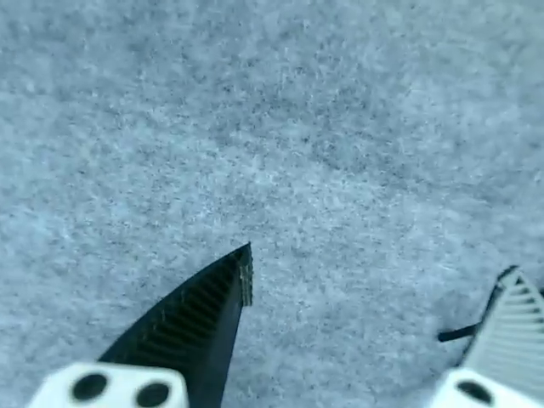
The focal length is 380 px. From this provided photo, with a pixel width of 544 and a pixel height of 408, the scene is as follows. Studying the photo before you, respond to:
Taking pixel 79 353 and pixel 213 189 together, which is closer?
pixel 213 189

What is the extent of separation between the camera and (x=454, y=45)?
11.3 centimetres

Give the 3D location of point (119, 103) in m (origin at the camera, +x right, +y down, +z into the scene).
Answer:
(-0.049, -0.033, 0.125)

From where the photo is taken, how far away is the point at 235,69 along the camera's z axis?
0.389 ft

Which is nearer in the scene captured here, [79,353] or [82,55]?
[82,55]

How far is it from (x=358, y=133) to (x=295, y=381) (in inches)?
4.13

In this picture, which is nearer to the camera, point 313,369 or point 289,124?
point 289,124

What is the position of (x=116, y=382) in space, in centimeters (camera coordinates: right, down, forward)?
(-2.9, 3.3, 7.2)

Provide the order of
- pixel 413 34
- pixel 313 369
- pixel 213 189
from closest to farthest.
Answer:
pixel 413 34
pixel 213 189
pixel 313 369

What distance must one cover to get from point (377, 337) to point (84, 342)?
120 mm

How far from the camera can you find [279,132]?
0.12 metres

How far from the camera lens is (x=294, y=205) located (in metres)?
0.13

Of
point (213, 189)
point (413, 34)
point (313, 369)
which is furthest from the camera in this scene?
point (313, 369)

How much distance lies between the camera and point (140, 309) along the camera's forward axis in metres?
0.15

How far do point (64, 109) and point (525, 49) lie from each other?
14.4 centimetres

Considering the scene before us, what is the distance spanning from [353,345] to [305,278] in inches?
1.42

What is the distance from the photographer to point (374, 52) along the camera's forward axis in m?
0.12

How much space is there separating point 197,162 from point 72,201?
4.8cm

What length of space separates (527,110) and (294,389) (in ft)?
0.44

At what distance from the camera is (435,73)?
11.6 centimetres

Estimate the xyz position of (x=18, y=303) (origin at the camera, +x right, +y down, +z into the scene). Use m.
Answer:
(-0.102, 0.040, 0.155)

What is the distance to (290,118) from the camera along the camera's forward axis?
0.12 meters

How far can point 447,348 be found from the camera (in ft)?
0.49
